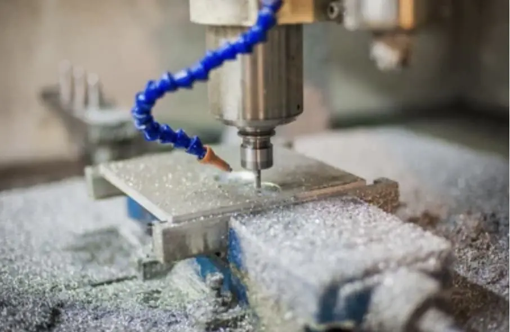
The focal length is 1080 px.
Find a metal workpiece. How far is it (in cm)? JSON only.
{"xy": [222, 193], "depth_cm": 87.0}
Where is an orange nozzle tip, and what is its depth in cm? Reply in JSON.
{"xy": [214, 160], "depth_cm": 89.7}
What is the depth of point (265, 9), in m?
0.77
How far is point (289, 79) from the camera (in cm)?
84.2
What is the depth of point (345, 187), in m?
0.88
